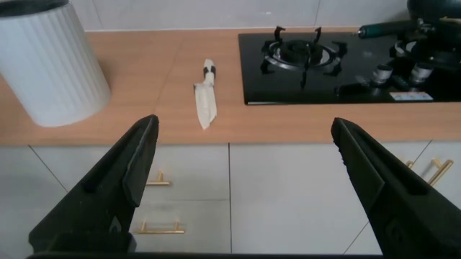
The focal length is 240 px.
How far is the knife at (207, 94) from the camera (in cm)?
50.5
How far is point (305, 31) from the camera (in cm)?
81.7
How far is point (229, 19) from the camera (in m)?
0.845
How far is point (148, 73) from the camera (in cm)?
60.0
